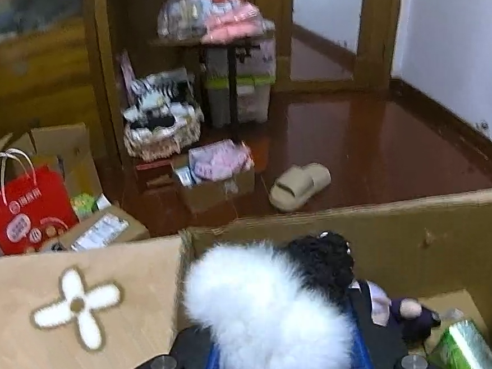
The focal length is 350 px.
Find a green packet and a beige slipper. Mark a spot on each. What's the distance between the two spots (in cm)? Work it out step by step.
Green packet: pixel (463, 349), depth ~ 18.6 cm
Beige slipper: pixel (300, 186), depth ~ 104.9 cm
Difference in the image plane ~ 17.5 cm
Depth difference = 104.9 - 18.6 = 86.3 cm
Straight-line distance = sqrt(difference in the image plane**2 + depth difference**2) = sqrt(17.5**2 + 86.3**2) = 88.1 cm
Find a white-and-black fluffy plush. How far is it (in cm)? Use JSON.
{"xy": [277, 326], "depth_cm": 8.0}
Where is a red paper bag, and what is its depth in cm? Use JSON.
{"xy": [25, 208], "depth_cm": 64.6}
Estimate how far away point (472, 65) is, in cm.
136.2
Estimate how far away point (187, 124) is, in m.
1.090
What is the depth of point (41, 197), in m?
0.678
